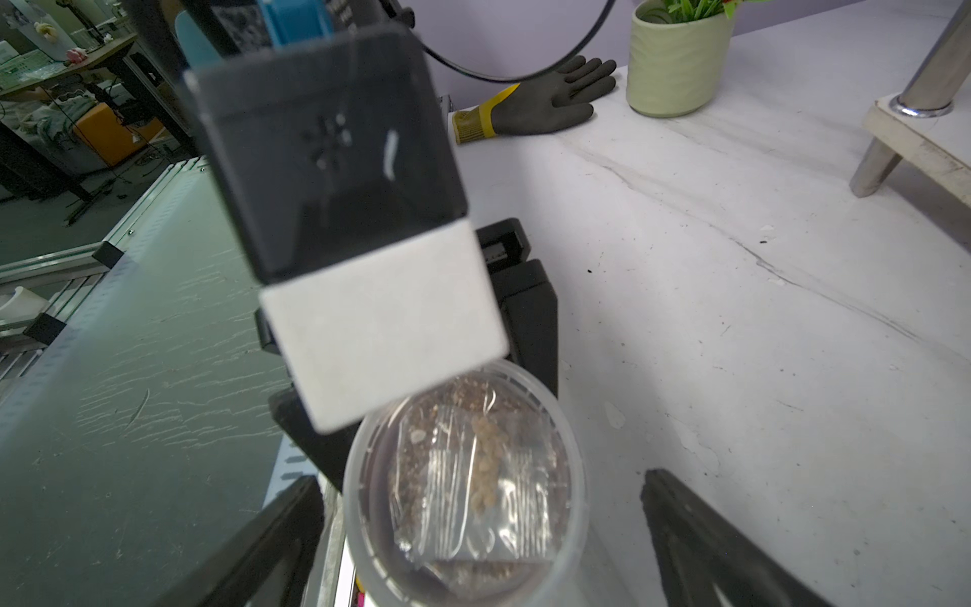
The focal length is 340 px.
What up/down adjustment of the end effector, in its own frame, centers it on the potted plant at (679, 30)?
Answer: Up 15.7 centimeters.
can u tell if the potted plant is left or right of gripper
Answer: Right.
